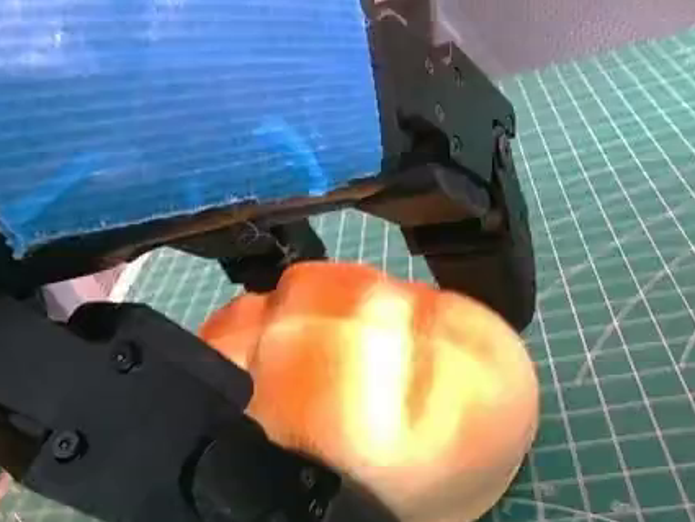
For my depth test, please say which of the spot at pixel [677, 495] and the spot at pixel [548, 378] is the farther object.
=> The farther one is the spot at pixel [548, 378].
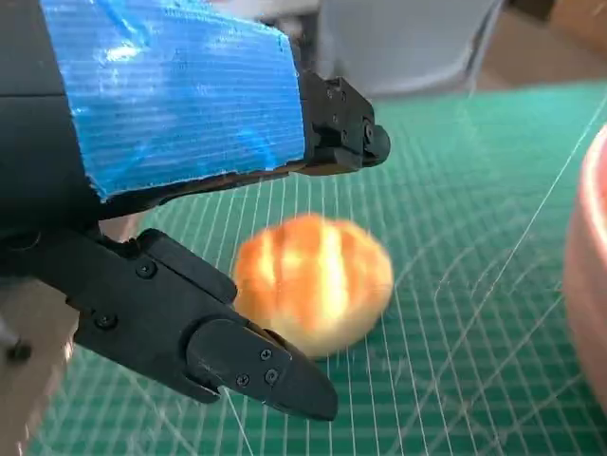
For my depth test, please say which of the roll at [313, 279] and the spot at pixel [437, 47] is the farther object.
=> The farther one is the spot at pixel [437, 47].
